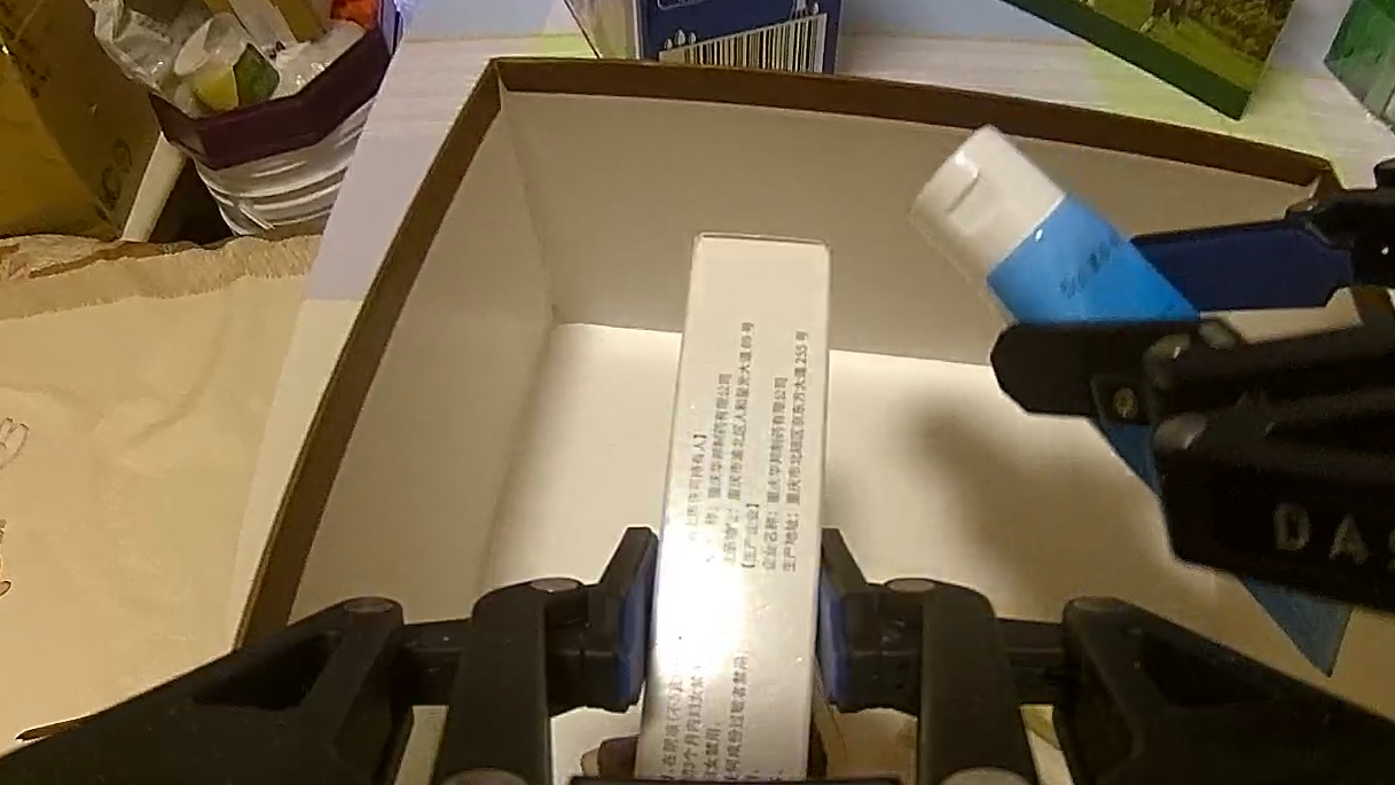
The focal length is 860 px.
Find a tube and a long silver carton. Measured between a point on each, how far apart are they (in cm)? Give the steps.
Tube: pixel (1047, 240), depth: about 16.0 cm
Long silver carton: pixel (754, 440), depth: about 13.9 cm
Gap across the image: about 6.8 cm
Depth gap = 16.0 - 13.9 = 2.1 cm
Distance = sqrt(gap across the image^2 + depth gap^2) = sqrt(6.8^2 + 2.1^2) = 7.1 cm
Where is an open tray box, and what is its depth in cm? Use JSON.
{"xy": [393, 257], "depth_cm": 17.9}
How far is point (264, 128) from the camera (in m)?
0.767
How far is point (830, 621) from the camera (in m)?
0.116
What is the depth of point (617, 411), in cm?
28.8
